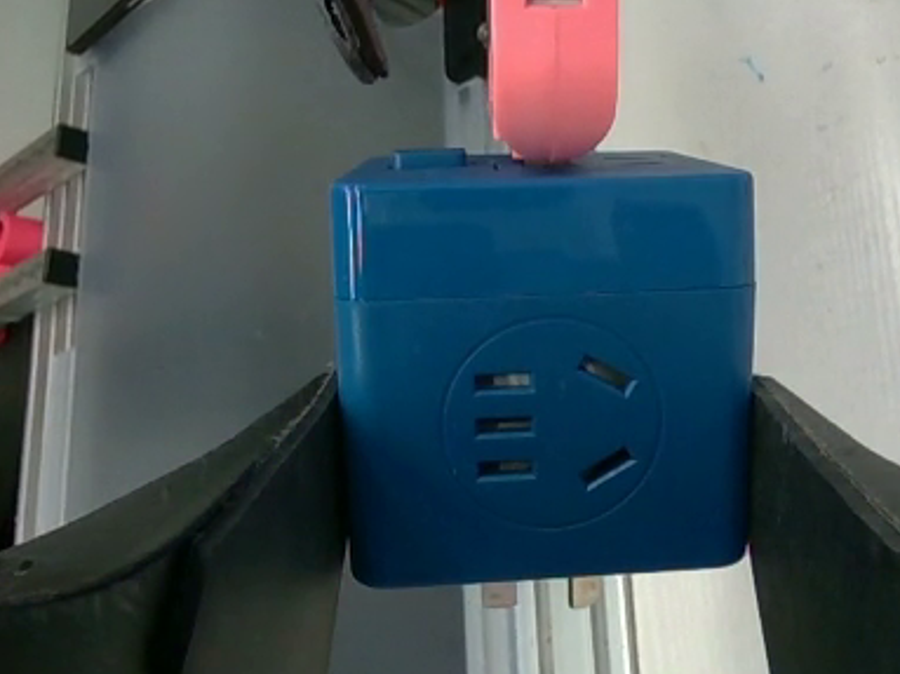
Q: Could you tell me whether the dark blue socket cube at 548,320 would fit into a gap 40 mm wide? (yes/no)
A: no
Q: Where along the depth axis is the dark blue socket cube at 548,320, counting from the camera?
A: 5.0 in
